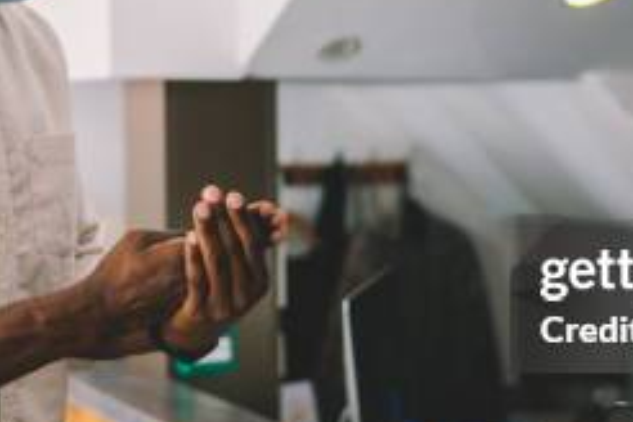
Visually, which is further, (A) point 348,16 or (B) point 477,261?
(B) point 477,261

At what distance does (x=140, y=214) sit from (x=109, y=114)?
1.03 feet

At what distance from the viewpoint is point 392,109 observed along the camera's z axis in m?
3.98

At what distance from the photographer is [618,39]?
306 centimetres

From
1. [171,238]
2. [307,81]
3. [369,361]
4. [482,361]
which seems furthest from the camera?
[482,361]

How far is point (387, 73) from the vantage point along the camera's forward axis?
293 centimetres

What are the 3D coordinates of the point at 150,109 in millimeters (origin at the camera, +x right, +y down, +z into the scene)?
(-349, -215, 2769)

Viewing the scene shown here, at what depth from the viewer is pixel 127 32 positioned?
8.51 feet

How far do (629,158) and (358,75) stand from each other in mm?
899

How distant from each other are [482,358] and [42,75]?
2.68 meters

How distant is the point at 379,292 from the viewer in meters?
2.37

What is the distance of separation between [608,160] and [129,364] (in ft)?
4.56

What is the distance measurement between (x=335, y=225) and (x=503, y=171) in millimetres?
530

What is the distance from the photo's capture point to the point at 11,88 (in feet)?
5.33

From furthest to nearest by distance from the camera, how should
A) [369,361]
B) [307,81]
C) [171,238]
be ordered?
[307,81] → [369,361] → [171,238]

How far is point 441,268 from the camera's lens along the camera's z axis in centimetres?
411

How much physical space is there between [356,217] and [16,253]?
2493 millimetres

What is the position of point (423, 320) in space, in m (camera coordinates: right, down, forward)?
(0.33, 0.34, 4.06)

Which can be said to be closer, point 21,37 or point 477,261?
point 21,37

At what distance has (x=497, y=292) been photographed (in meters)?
4.40

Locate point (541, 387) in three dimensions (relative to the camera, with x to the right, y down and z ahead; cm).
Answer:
(74, 57, 431)

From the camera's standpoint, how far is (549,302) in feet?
3.72
